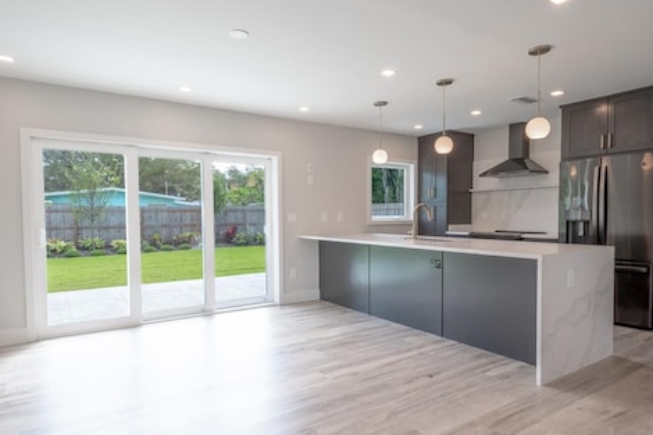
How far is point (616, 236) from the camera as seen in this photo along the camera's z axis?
4584 millimetres

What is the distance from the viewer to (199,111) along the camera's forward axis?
16.1 feet

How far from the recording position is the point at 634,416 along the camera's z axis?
254 centimetres

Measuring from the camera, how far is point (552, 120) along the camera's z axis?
230 inches

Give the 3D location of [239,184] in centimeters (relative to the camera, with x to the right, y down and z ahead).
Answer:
(-113, -43, 532)

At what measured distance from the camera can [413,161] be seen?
7052 mm

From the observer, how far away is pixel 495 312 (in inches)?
138

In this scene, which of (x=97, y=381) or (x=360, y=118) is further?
(x=360, y=118)

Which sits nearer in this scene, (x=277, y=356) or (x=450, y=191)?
(x=277, y=356)

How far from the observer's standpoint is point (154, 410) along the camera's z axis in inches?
100

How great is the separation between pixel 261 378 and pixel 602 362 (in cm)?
277

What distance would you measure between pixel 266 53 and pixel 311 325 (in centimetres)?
276

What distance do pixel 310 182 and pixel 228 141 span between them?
1303 millimetres

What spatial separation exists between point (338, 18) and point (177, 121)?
8.88 feet

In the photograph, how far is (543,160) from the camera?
6.15 meters

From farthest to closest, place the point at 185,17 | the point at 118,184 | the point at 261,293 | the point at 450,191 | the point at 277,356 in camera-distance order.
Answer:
the point at 450,191
the point at 261,293
the point at 118,184
the point at 277,356
the point at 185,17

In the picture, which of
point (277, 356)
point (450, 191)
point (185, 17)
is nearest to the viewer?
point (185, 17)

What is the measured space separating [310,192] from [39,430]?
13.4 feet

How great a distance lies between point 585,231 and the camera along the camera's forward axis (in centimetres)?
484

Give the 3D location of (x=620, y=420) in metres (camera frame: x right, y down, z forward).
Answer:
(1.73, 1.20, 2.48)

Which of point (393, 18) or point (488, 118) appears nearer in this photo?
point (393, 18)

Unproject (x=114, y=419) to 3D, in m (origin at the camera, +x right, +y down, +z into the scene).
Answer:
(-1.28, 1.21, 2.45)

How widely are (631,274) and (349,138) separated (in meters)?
3.83
